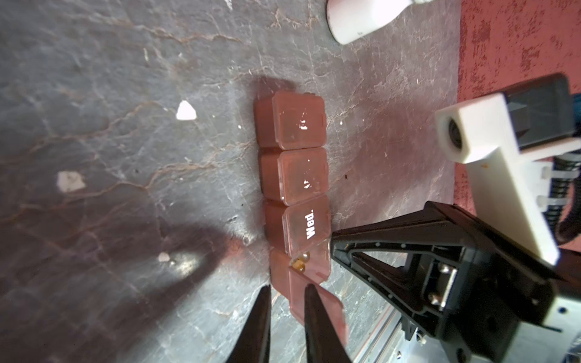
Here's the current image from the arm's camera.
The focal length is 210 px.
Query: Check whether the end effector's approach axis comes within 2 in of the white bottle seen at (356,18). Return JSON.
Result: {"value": false}
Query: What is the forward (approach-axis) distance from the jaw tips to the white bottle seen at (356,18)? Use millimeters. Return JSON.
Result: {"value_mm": 115}
